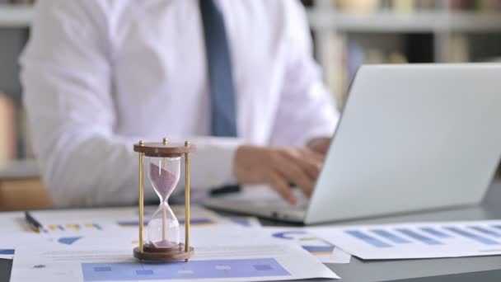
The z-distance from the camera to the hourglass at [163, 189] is 1.29 metres.
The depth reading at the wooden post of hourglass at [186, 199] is 1.31 metres.
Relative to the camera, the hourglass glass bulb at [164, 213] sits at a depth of 1.30 metres.
